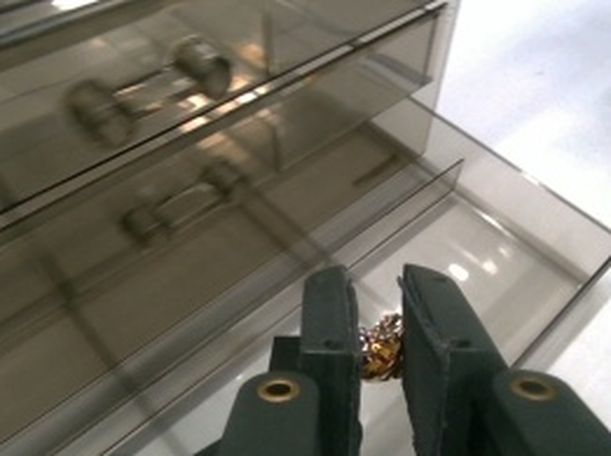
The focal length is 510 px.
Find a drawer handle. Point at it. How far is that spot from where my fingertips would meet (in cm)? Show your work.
Where the fingertips would meet: at (366, 314), depth: about 11.4 cm
Drawer handle: at (106, 111), depth: about 10.1 cm
Ahead = object depth - fingertip depth = 10.1 - 11.4 = -1.3 cm
Right of the fingertips: about -5.3 cm
Down from the fingertips: about -4.1 cm
Distance = sqrt(ahead^2 + right^2 + down^2) = sqrt((-1.3)^2 + (-5.3)^2 + (-4.1)^2) = 6.8 cm
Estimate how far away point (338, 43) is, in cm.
14.5
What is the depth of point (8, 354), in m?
0.163
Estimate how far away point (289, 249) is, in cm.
19.3
